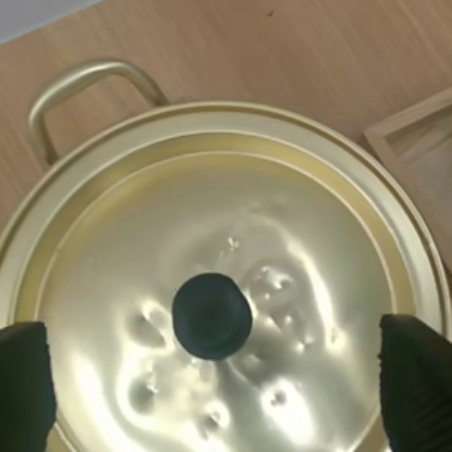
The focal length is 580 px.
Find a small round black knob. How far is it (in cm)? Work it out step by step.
Pixel: (209, 305)
Opposite edges: (173, 316), (251, 316)
Size in the image = 251 - 173 = 78 px
True size ≈ 2.6 cm
Depth = focal length × true size / size in the image = 580 × 2.6 / 78 = 19.3 cm
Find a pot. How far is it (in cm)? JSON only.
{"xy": [214, 255], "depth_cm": 21.6}
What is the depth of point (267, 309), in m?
0.21
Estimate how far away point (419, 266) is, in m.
0.22
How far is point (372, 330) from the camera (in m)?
0.21
